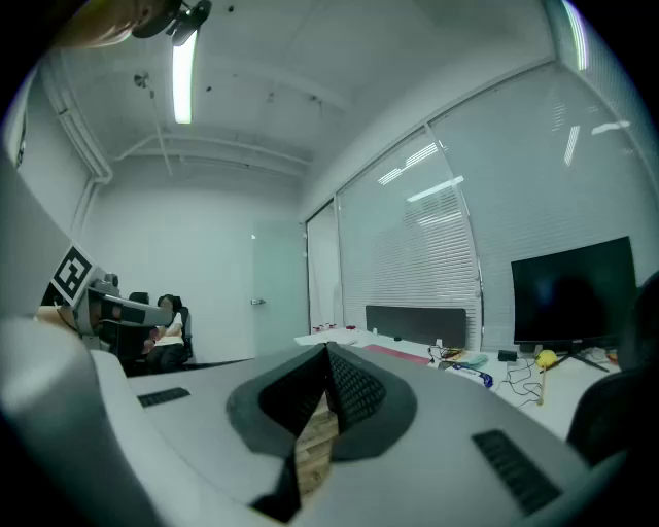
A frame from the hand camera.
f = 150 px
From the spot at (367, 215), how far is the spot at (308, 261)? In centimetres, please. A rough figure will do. Around 135 cm, point to point.
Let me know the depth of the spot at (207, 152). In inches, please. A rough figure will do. Approximately 72 in.
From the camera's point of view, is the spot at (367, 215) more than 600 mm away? yes
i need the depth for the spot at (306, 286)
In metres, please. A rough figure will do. The camera is 2.42 m from the spot at (306, 286).
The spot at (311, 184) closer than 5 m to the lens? yes
